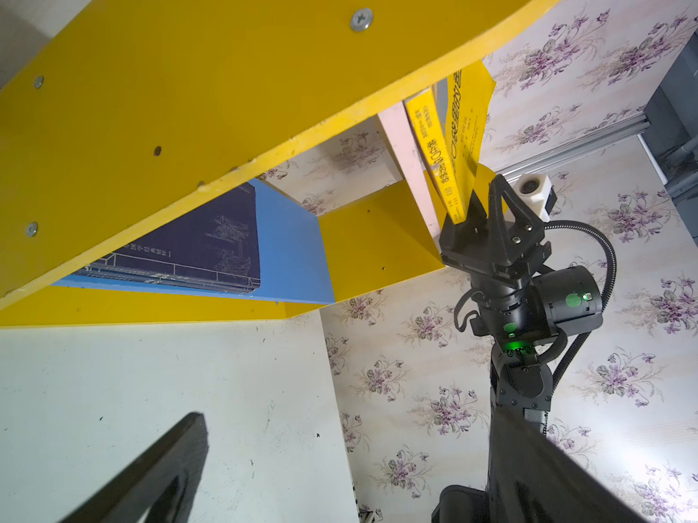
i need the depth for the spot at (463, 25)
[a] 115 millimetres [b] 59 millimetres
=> [a]
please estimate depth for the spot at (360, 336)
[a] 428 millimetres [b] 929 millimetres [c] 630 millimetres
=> [b]
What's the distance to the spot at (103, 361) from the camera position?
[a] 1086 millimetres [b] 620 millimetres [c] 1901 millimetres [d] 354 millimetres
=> [d]
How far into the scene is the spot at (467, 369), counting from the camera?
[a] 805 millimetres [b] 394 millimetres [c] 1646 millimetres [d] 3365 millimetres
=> [a]
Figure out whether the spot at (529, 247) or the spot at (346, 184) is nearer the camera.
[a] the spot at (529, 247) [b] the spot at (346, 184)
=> [a]
